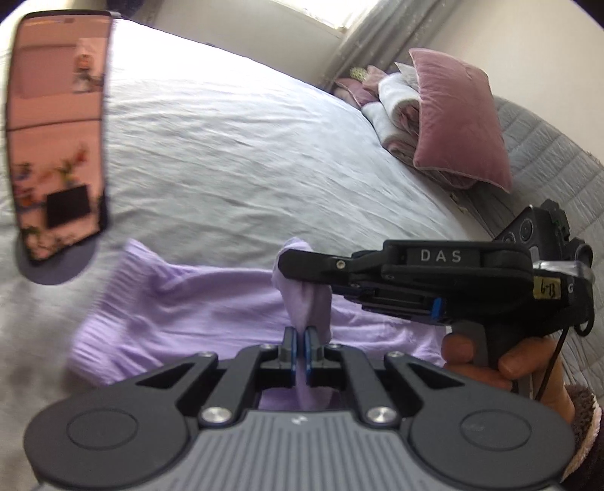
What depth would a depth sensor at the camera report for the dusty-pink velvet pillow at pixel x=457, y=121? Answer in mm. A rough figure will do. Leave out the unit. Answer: 820
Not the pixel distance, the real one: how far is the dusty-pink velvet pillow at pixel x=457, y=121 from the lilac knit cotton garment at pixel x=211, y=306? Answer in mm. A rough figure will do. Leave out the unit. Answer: 1051
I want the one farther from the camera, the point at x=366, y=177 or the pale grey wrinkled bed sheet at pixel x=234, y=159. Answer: point at x=366, y=177
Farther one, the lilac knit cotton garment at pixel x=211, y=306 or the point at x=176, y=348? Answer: lilac knit cotton garment at pixel x=211, y=306
